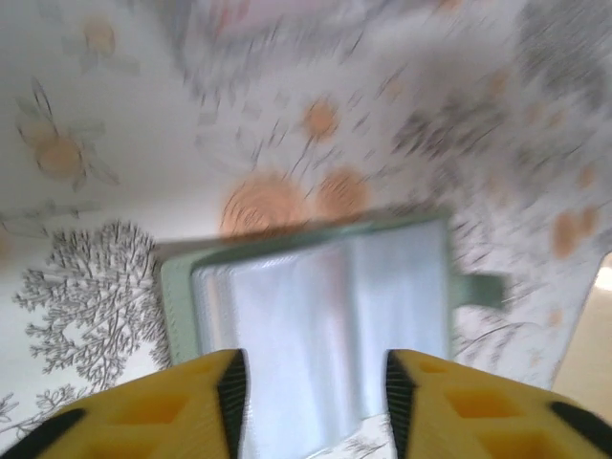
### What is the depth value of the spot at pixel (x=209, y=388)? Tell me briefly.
Roughly 70 mm from the viewpoint.

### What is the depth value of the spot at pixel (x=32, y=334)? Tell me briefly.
About 121 mm.

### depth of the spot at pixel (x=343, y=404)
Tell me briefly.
Roughly 186 mm from the viewpoint.

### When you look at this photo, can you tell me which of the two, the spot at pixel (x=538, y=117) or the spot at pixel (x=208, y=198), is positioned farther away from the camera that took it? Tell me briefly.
The spot at pixel (x=538, y=117) is further away.

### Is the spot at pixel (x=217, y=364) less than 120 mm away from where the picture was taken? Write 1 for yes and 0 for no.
1

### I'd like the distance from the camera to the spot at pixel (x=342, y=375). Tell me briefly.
I'd say 179 mm.

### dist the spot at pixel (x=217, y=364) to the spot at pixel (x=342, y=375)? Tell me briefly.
approx 113 mm

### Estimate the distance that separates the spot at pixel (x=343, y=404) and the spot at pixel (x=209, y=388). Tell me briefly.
~135 mm

